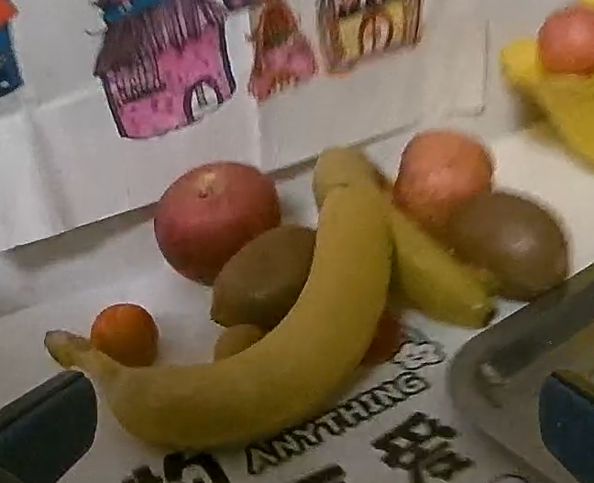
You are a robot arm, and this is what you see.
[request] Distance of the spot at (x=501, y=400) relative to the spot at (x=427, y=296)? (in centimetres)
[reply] Approx. 6.3cm.
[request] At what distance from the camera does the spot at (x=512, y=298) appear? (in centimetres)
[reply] Approx. 31.5cm.
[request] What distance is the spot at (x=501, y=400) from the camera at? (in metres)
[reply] Approx. 0.272m.
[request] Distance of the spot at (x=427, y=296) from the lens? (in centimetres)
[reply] Approx. 31.3cm.
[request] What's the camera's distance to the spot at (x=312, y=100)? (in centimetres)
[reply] Approx. 41.7cm.
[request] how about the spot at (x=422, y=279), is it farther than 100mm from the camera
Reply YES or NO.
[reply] YES.
